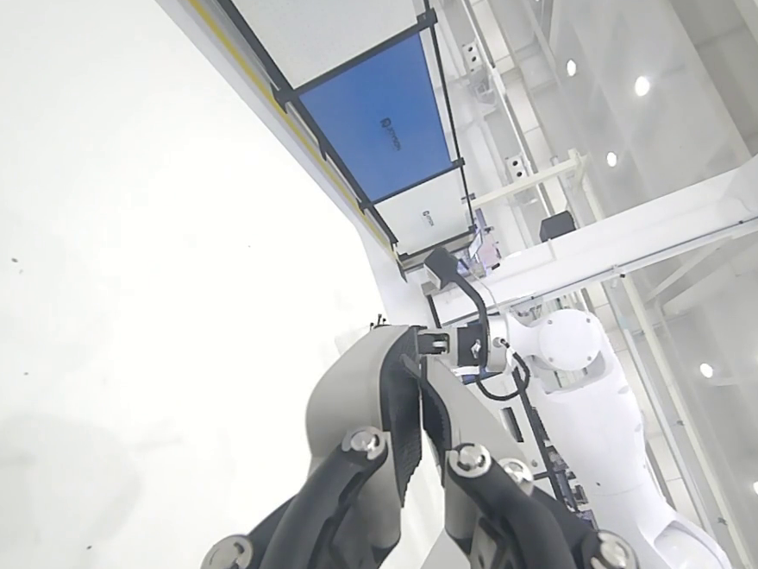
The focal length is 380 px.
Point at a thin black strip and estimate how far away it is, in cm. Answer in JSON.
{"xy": [426, 18], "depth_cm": 170.1}
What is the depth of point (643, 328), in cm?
428.4
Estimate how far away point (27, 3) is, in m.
0.203
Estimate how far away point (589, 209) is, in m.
4.523
